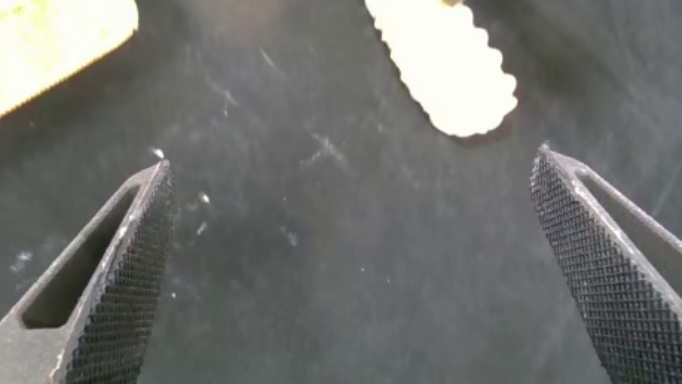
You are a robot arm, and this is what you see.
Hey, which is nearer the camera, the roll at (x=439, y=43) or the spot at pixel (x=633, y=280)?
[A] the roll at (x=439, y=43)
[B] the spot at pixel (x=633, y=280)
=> B
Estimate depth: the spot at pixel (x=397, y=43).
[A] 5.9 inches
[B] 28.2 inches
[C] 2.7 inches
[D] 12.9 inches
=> D
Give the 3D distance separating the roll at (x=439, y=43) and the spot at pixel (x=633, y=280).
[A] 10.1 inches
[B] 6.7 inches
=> A
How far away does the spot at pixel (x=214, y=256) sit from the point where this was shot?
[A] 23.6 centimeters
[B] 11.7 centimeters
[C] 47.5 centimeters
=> A
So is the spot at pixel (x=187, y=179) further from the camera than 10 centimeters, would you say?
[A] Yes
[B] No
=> A
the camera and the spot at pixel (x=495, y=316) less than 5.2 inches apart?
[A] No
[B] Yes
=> A
